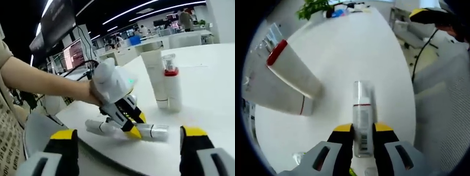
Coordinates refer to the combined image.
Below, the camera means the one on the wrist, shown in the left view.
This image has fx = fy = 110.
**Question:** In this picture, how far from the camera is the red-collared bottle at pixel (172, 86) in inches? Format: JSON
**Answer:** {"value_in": 10.2}

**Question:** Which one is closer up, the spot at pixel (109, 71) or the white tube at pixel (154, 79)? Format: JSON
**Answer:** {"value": "spot at pixel (109, 71)"}

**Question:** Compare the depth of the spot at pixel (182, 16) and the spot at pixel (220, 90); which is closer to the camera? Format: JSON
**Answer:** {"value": "spot at pixel (220, 90)"}

